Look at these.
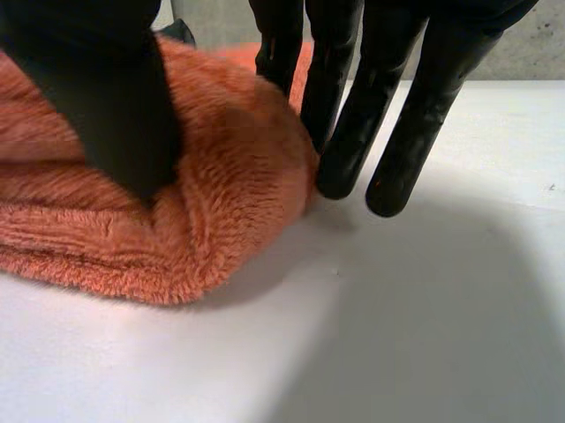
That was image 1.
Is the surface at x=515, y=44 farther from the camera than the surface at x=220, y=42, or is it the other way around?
The surface at x=220, y=42.
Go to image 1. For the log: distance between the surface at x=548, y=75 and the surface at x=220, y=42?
668 millimetres.
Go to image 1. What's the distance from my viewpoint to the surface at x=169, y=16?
863 millimetres.
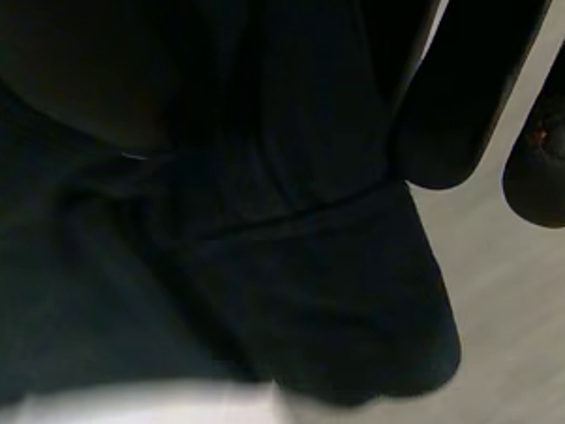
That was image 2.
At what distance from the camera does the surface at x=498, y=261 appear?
664 millimetres.
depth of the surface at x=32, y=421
493 millimetres.
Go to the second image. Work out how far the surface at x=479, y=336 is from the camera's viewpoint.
661 millimetres.
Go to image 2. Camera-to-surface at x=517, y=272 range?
653 millimetres.
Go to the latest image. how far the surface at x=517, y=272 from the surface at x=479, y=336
67 millimetres.
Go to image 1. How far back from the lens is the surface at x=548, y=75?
535 millimetres.
